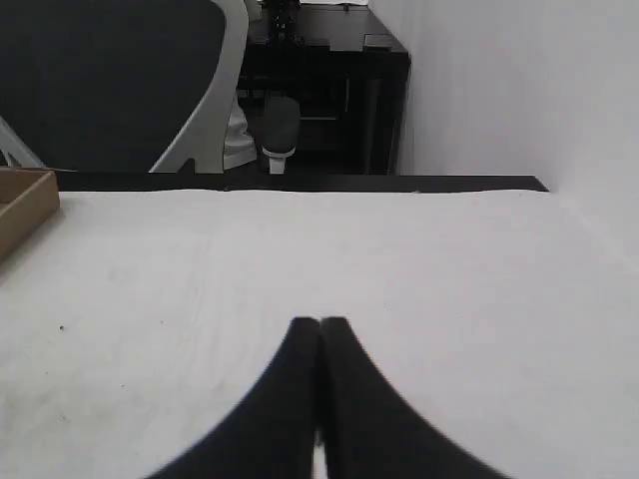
I'd like to know the distance between point column 293, row 292 and point column 331, row 47. Give it in millimetres.
=> 910 millimetres
I'd like to know the distance between point column 553, row 67 and point column 478, row 194. Give it in millimetres.
=> 174 millimetres
I'd like to know the distance between point column 470, row 258 and point column 522, row 344. Give it in millimetres.
=> 144 millimetres
Tell me the distance from the camera to point column 293, row 292. Give it in millimetres.
=> 474 millimetres
Tell me the distance from the viewpoint to point column 553, row 67. Give it in millimetres.
=> 583 millimetres
Point column 121, row 76 is how far from the camera? Give it in millimetres.
=> 734 millimetres
